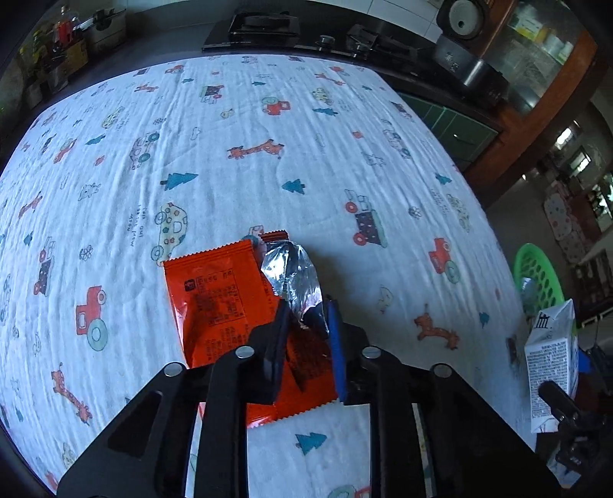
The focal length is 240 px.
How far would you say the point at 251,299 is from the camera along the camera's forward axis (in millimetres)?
114

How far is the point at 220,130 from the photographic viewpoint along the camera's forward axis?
7.94 inches

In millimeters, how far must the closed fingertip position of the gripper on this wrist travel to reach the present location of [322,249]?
50

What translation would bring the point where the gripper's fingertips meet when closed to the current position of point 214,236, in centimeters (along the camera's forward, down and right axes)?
(2.2, -4.2, -6.3)

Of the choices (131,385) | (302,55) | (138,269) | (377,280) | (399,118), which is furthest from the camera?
(302,55)

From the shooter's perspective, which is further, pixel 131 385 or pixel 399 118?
pixel 399 118

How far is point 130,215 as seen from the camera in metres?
0.144

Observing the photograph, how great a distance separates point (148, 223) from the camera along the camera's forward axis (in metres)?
0.144

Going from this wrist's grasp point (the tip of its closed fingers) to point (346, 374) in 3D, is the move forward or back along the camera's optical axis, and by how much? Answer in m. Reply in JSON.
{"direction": "back", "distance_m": 0.062}

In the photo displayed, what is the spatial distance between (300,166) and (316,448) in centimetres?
21.4

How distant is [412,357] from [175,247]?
181mm

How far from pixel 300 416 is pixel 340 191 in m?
0.171

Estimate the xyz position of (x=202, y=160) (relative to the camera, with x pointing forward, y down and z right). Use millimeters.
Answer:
(180, -75, -91)

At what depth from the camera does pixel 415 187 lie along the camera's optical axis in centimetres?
22.4

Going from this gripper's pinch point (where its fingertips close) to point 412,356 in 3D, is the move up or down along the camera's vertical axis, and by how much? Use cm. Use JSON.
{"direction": "down", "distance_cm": 4.2}

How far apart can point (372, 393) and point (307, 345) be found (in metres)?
0.050

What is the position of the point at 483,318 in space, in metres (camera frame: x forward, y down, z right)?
(0.171, 0.067, 0.165)

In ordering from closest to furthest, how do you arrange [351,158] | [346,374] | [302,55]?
[346,374] → [351,158] → [302,55]

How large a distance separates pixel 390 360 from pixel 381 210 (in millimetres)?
148

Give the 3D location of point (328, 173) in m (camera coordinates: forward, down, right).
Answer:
(0.202, -0.066, 0.018)

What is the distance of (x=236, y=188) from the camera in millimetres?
174

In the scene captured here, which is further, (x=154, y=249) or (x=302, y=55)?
(x=302, y=55)

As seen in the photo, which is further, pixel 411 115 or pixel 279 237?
pixel 411 115

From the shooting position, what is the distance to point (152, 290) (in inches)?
4.96

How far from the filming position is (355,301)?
154 millimetres

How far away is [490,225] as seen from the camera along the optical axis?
9.22 inches

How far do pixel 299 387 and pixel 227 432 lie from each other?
64 mm
